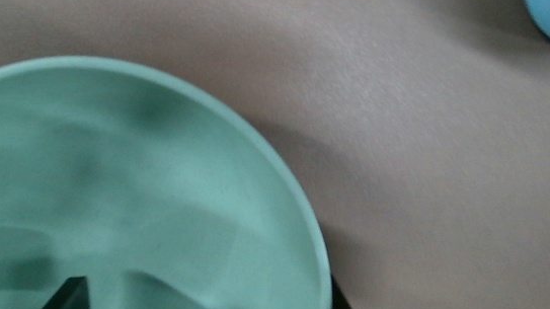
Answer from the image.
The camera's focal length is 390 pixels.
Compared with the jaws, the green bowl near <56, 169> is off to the left.
